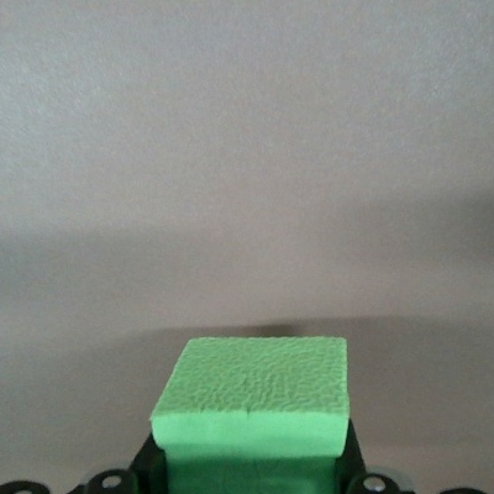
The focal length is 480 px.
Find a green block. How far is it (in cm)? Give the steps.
Position in the image: (252, 411)
Edges: (166, 452), (341, 452)
Span in the image = 341 - 166 = 175 px
Physical span: about 5.0 cm
Depth = focal length * physical span / span in the image = 480 * 5.0 / 175 = 13.7 cm
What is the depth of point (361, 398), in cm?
23.5
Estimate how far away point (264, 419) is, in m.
0.132
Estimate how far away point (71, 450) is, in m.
0.241
